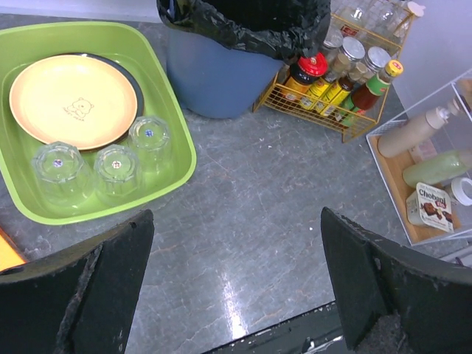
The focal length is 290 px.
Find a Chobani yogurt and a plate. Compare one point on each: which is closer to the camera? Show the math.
Chobani yogurt: pixel (428, 206), depth: about 68.6 cm
Plate: pixel (74, 99), depth: about 52.9 cm
Compare the depths: 52.9 < 68.6
Closer to the camera: plate
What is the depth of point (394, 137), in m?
0.711
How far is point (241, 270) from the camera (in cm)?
54.5
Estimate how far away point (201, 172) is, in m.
0.586
